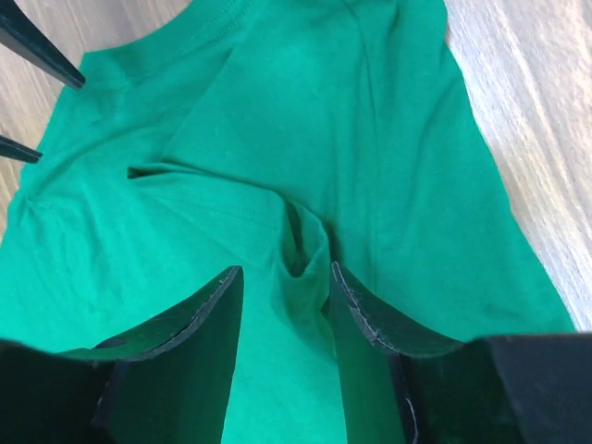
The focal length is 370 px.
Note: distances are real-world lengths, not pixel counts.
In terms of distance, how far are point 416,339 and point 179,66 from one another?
207mm

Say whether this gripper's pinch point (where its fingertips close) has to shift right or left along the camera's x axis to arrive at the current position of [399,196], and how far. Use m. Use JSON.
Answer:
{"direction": "right", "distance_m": 0.055}

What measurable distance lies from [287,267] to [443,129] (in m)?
0.11

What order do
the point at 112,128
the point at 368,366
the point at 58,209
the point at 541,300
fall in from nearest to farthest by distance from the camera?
the point at 368,366 < the point at 541,300 < the point at 112,128 < the point at 58,209

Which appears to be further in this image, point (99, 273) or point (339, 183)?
point (99, 273)

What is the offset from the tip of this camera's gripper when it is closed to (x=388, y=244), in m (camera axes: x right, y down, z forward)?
(0.050, -0.009, 0.035)

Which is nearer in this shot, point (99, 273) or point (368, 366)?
point (368, 366)

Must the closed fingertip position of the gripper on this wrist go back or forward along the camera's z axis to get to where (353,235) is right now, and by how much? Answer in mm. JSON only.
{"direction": "forward", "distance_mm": 41}

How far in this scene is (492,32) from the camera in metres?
0.16

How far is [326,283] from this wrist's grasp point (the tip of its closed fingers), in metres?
0.06

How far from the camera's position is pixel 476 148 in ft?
0.54

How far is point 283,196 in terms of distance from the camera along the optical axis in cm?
20.2

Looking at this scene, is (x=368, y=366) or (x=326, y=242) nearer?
(x=368, y=366)

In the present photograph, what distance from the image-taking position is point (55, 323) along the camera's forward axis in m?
0.29

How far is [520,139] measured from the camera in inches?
6.24

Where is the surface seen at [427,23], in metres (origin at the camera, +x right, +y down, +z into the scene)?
(0.059, -0.092, 0.165)

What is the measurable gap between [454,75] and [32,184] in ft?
0.96

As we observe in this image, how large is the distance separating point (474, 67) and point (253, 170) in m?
0.12

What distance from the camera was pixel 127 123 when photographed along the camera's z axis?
0.24 meters

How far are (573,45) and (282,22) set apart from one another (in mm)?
131

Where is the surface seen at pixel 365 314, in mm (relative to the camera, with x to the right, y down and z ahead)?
(17, 22, 91)

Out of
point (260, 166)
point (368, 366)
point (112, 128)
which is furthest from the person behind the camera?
point (112, 128)

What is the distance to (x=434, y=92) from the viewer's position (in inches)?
6.62

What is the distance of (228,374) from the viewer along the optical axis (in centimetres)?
11.3

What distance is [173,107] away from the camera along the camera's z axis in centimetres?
22.1

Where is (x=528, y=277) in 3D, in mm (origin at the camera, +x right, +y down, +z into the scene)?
(104, 23, 163)

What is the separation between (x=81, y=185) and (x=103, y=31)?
105mm
